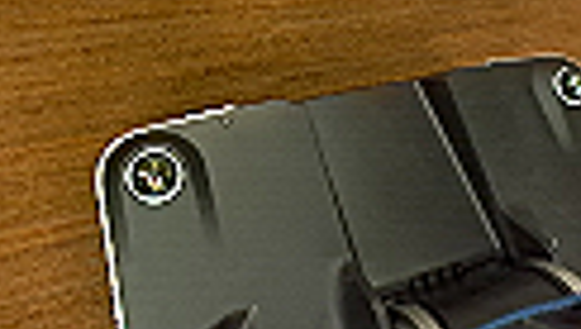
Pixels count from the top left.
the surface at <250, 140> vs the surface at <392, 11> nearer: the surface at <250, 140>
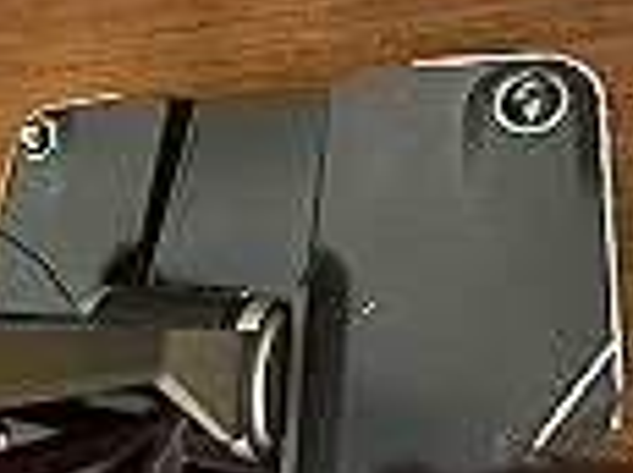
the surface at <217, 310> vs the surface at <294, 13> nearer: the surface at <217, 310>
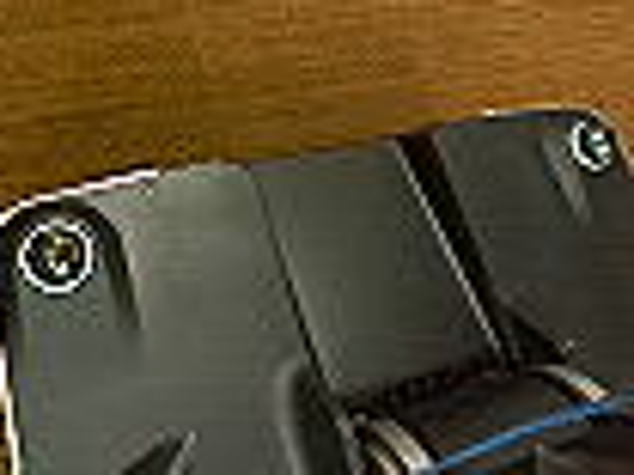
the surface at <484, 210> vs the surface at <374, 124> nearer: the surface at <484, 210>
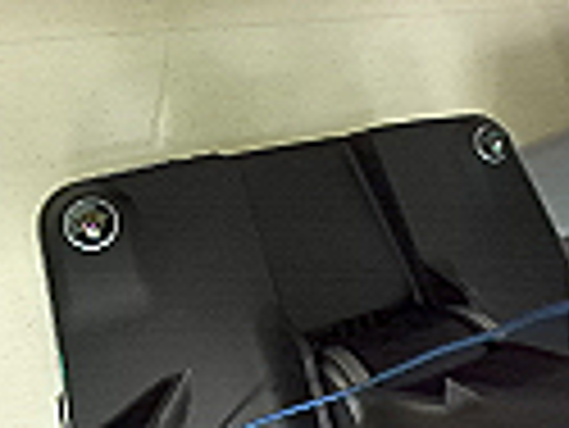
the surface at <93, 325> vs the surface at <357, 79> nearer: the surface at <93, 325>
